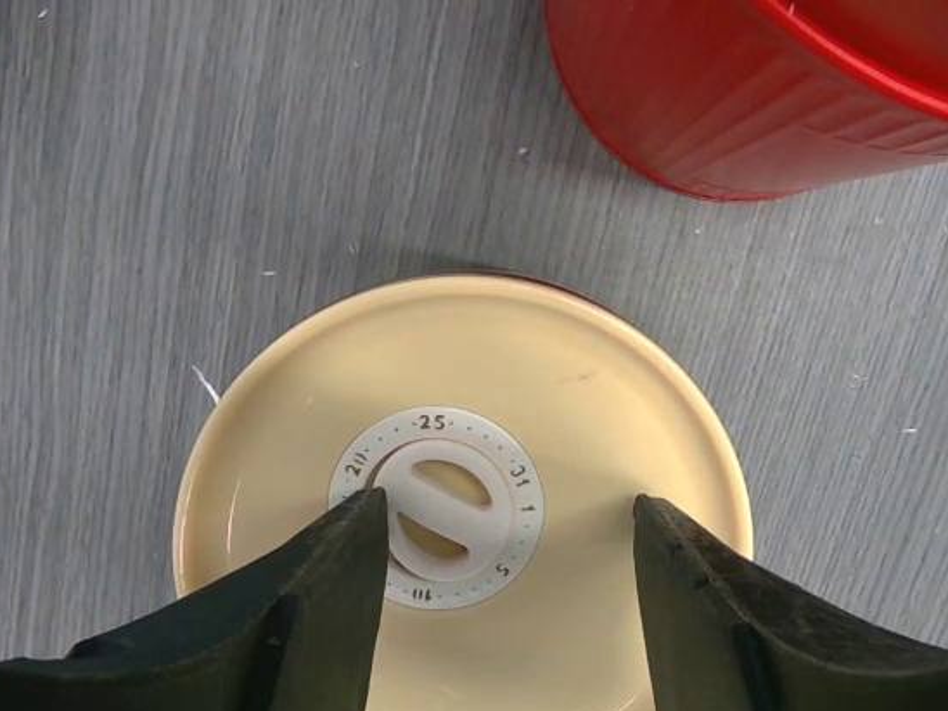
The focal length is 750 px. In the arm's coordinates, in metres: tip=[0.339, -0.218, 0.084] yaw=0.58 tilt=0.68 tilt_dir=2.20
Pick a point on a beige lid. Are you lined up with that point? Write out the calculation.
Beige lid: pixel (601, 416)
Going straight down, the gripper lands at: (510, 506)
Gap right in the image ≈ 0.017 m
Gap up in the image ≈ 0.019 m
Image right, in the arm's axes = (cos(yaw), sin(yaw)) = (cos(0.58), sin(0.58)) = (0.836, 0.548)
Image up, in the arm's axes = (-sin(yaw), cos(yaw)) = (-0.548, 0.836)
Move = gap right × image right + gap up × image up = 0.017 × (0.836, 0.548) + 0.019 × (-0.548, 0.836) = (0.004, 0.025) m
Target = tip + move = (0.339, -0.218) + (0.004, 0.025) = (0.343, -0.193) m
Length of the move = √(0.004² + 0.025²) = 0.025 m
Lined up (within 0.02 m)? 0.025 ≥ 0.02, so no
